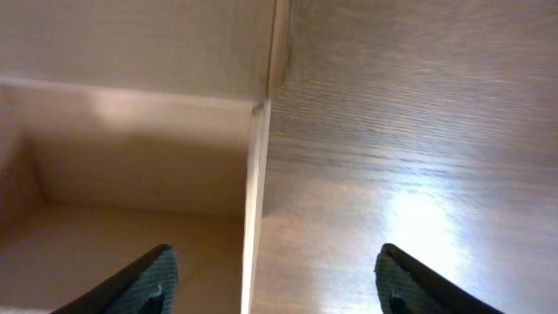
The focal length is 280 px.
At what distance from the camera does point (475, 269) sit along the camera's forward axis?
0.262 meters

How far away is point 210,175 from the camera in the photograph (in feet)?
0.730

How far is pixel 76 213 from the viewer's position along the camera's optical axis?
0.235 meters

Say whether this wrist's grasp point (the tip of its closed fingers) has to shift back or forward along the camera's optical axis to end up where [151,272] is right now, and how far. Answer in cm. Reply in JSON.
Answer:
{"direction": "back", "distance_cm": 1.9}

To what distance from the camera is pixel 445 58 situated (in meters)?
0.177

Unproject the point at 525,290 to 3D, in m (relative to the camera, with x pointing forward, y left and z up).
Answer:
(0.273, -0.238, -0.128)

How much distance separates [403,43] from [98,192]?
257 millimetres

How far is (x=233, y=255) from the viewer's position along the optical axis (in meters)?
0.208

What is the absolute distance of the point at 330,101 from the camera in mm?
192

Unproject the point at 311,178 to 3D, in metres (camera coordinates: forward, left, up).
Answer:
(0.222, -0.024, -0.016)

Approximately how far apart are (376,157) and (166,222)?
17.6 cm

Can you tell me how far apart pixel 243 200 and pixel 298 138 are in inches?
2.78

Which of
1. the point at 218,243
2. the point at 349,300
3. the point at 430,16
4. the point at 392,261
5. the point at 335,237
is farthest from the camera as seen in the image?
the point at 349,300

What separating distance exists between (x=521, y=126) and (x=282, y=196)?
178mm

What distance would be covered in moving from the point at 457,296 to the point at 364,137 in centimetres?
15.2

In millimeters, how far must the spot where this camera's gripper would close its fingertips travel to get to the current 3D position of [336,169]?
132

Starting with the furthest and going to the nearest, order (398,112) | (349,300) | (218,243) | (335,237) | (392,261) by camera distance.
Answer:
(349,300) → (335,237) → (218,243) → (398,112) → (392,261)

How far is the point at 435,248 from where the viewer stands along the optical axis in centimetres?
25.1

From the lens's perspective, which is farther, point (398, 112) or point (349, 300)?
point (349, 300)

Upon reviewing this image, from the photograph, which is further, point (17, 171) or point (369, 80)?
point (17, 171)

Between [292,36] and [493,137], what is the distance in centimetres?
15.8

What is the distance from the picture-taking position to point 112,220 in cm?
23.1

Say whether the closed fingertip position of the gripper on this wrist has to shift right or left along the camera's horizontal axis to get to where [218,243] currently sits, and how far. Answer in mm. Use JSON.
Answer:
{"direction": "left", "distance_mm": 47}

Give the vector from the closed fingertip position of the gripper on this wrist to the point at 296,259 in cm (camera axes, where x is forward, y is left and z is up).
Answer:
(16.8, -1.6, -6.1)

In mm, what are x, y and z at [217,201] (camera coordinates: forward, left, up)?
(235, 52, -36)

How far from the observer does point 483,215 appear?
0.761 ft

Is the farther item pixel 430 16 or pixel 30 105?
pixel 30 105
